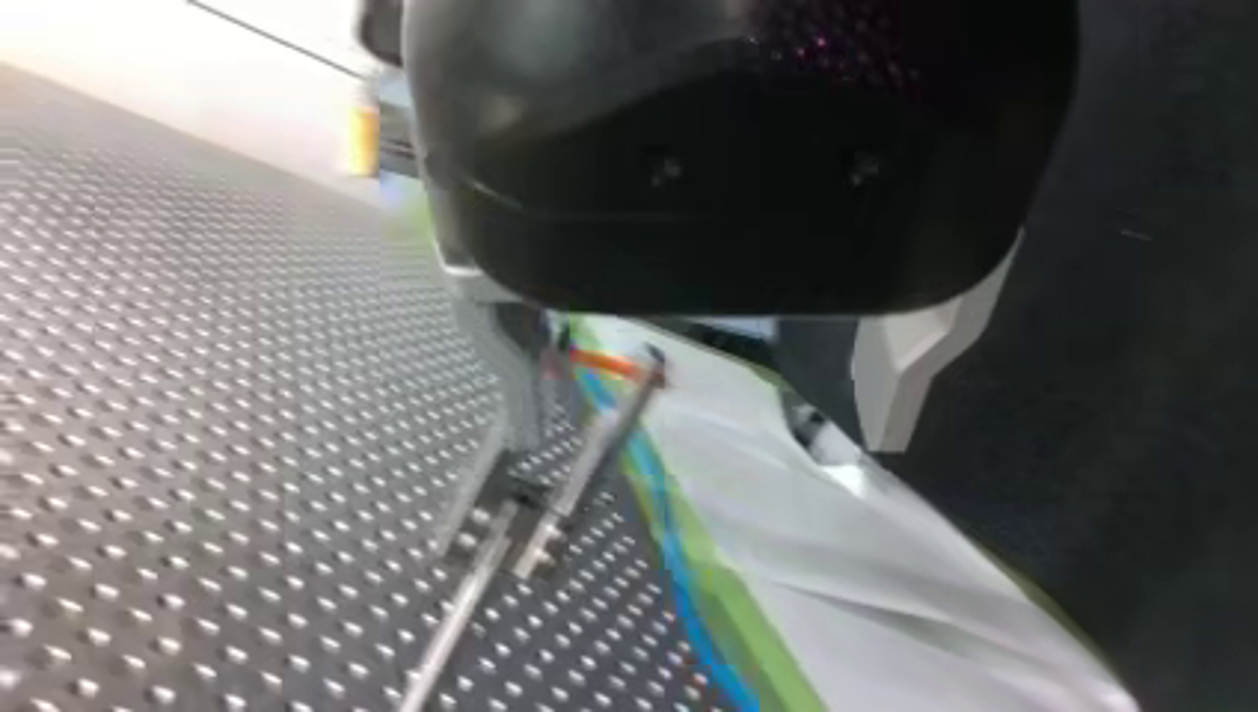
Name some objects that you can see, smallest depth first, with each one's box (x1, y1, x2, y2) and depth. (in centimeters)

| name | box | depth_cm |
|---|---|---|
| silver metal rod | [513, 350, 665, 578] | 20.5 |
| silver metal rod | [398, 501, 519, 712] | 22.5 |
| green tape strip | [570, 317, 825, 712] | 46.6 |
| blue cable | [579, 368, 760, 712] | 48.4 |
| white plastic sheet | [584, 317, 1136, 712] | 58.0 |

